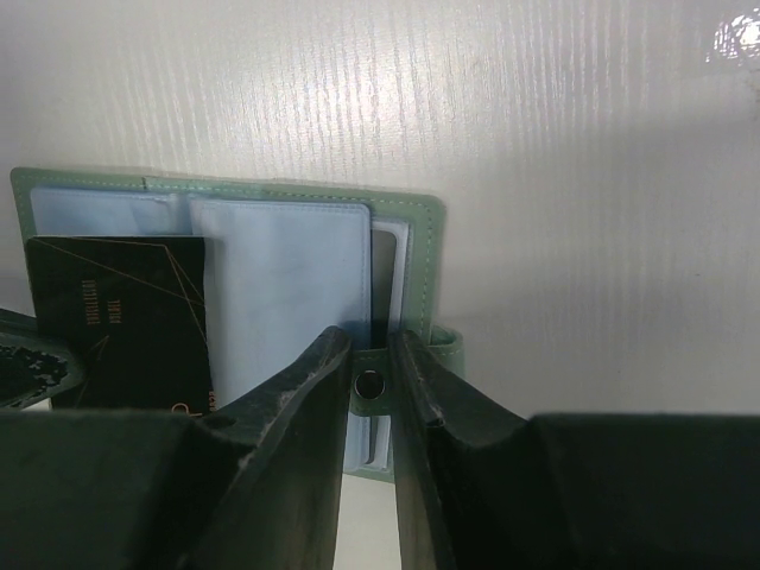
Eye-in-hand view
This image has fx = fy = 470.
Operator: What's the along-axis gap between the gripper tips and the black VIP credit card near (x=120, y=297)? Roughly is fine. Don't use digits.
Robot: Nine millimetres
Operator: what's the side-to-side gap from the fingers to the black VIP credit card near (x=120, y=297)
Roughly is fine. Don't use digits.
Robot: Left by eighty-one millimetres
